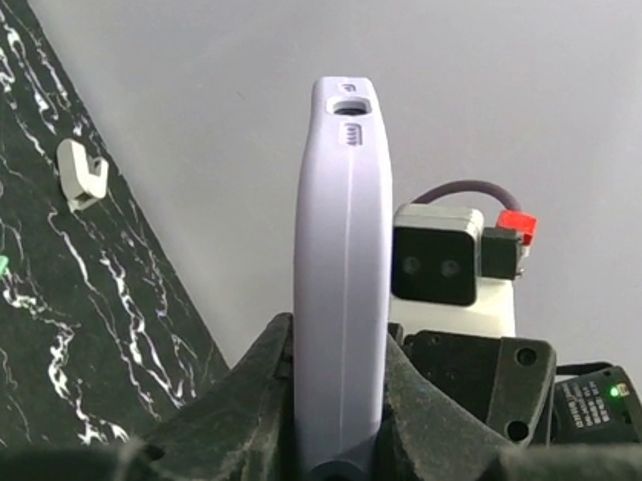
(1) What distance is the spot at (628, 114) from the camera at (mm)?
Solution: About 646 millimeters
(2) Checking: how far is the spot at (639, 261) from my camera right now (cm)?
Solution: About 67.7 centimeters
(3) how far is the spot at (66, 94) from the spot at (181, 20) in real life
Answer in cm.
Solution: About 14.9 centimeters
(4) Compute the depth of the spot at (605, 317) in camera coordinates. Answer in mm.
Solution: About 699 millimeters
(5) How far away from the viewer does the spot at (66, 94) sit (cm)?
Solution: About 71.8 centimeters
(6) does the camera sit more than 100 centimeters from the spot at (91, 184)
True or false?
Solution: False
